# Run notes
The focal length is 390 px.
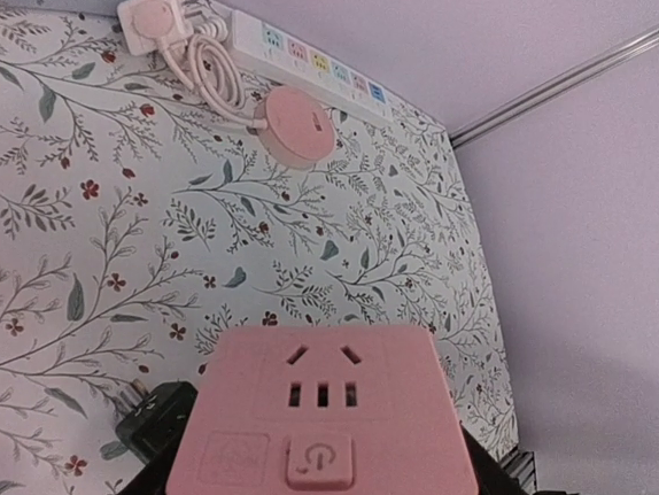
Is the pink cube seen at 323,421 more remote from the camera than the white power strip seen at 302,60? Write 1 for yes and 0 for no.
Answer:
0
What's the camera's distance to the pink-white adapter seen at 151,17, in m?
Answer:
roughly 0.283 meters
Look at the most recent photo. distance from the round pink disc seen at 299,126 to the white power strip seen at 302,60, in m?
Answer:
roughly 0.123 meters
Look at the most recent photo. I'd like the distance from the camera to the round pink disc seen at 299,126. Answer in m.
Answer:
roughly 0.434 meters
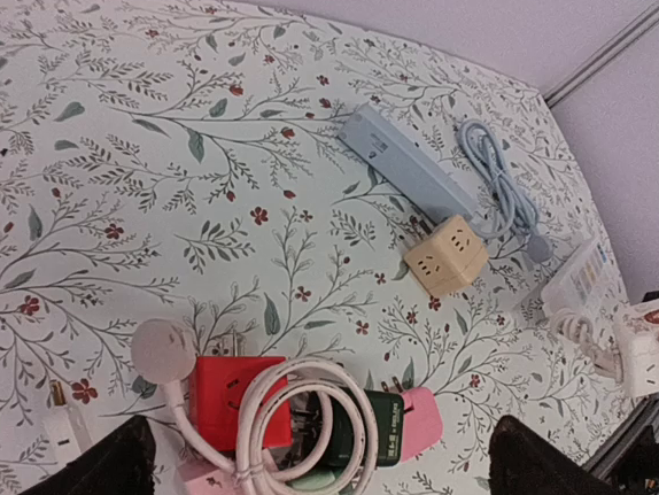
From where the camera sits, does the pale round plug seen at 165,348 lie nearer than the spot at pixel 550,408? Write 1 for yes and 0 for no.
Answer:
1
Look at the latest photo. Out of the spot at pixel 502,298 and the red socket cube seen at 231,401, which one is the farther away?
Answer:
the spot at pixel 502,298
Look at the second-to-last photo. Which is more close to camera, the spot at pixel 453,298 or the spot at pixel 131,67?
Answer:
the spot at pixel 131,67
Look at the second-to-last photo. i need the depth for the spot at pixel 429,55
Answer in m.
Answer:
roughly 0.625 meters
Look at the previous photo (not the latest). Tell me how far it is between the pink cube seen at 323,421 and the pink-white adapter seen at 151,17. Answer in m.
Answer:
roughly 0.353 meters
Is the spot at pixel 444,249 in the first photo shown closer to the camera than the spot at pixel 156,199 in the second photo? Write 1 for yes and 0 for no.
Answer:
0
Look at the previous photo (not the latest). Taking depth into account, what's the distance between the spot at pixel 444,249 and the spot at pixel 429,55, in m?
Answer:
roughly 0.345 meters
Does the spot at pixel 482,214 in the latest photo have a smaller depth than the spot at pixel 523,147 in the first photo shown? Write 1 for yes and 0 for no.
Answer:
1
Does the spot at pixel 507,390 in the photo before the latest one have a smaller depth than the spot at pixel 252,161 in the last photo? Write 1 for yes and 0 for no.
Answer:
0
